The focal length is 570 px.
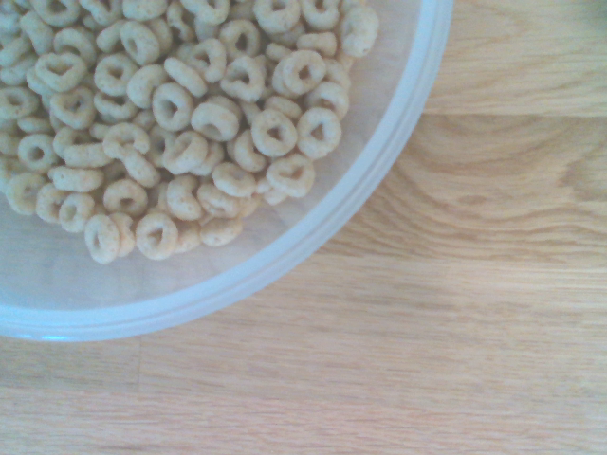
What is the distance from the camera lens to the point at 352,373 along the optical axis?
19.4cm

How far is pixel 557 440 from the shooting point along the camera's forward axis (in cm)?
19.3

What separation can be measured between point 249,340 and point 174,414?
1.45 inches

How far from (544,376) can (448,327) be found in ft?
0.119

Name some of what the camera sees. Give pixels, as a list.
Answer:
- container [371, 177]

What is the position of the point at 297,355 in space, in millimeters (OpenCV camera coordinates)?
(-3, 45, 195)

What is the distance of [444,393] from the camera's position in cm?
19.1

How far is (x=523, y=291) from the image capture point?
191mm

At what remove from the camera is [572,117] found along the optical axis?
193 mm

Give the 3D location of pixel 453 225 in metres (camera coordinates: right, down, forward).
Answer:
(0.050, 0.001, 0.192)

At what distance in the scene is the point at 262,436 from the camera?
0.643 feet

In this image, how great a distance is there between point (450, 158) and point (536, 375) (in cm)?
7.8

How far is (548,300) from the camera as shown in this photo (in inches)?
7.60

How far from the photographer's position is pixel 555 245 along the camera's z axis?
7.51 inches
